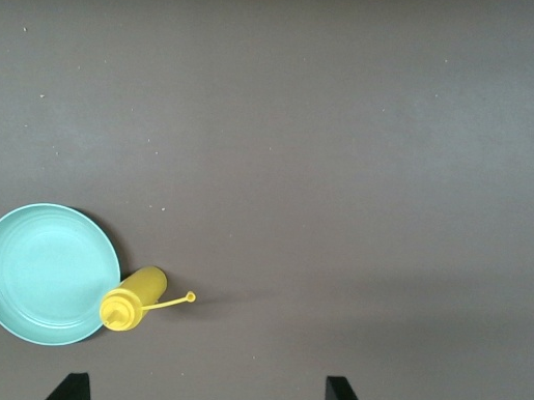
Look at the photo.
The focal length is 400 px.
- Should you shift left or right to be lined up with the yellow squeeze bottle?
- left
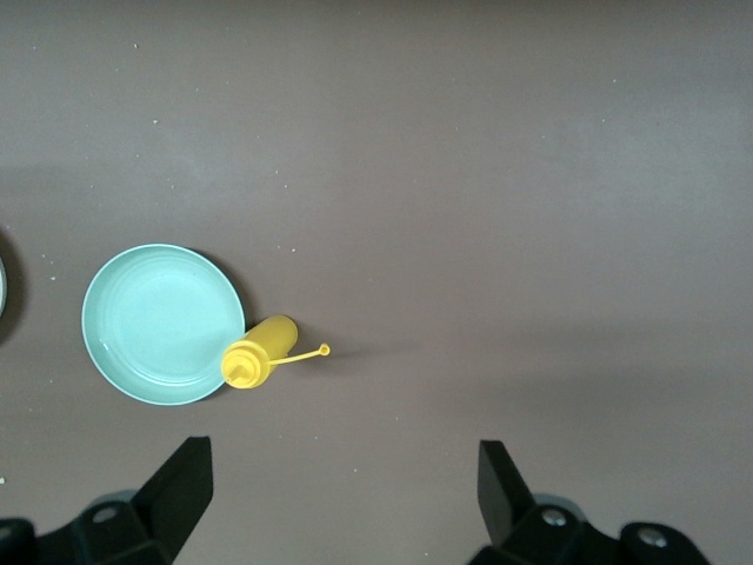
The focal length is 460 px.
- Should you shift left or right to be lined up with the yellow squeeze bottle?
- left
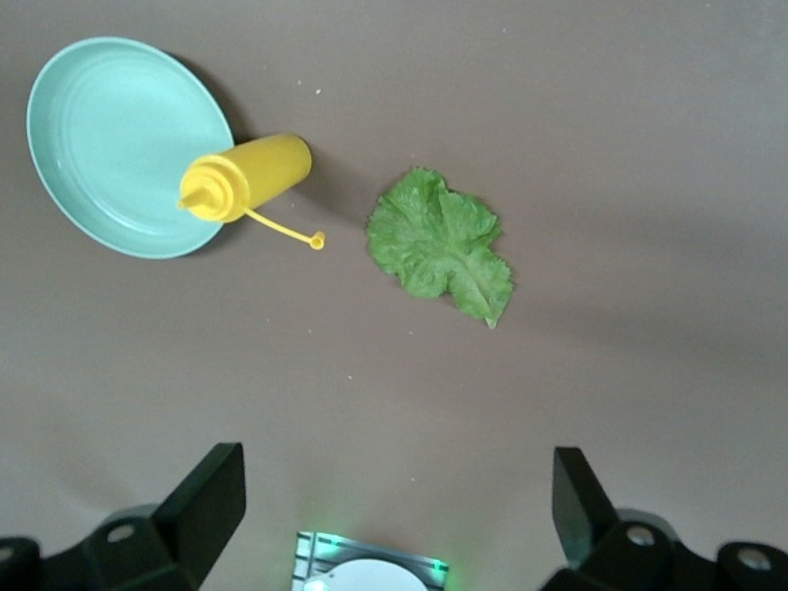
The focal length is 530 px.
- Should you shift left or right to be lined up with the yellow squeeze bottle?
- left
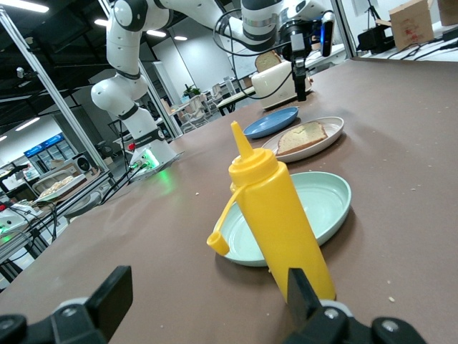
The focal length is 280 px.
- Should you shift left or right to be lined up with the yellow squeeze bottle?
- right
